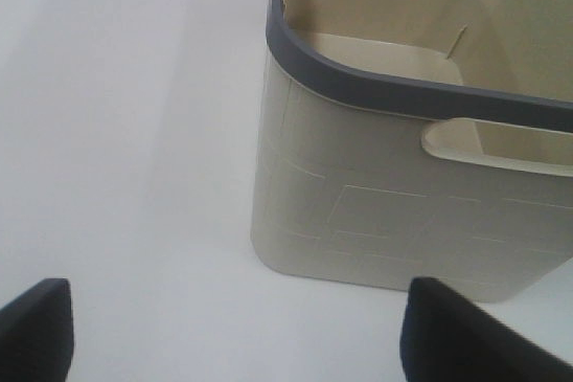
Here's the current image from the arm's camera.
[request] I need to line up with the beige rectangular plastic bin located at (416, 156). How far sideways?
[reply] 9 cm right
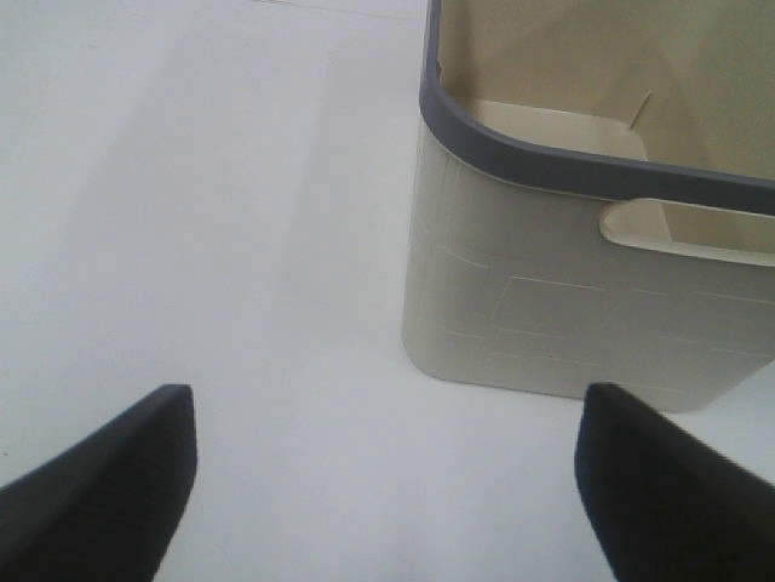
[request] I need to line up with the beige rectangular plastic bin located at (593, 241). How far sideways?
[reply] 9 cm right
